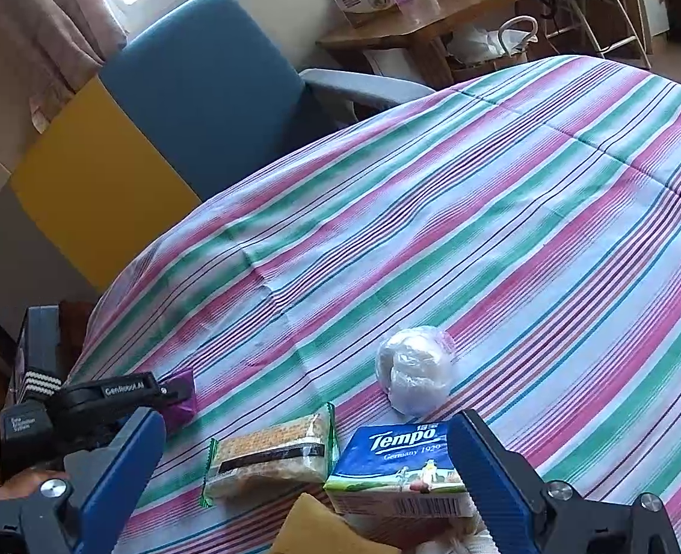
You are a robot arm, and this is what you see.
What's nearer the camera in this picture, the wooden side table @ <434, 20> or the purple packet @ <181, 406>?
the purple packet

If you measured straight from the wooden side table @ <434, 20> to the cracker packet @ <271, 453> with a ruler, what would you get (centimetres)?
82.1 cm

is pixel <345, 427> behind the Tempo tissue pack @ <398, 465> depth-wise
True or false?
true

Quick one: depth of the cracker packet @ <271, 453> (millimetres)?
207 mm

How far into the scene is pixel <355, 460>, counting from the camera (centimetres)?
17.3 cm

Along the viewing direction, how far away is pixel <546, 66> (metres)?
0.384 m

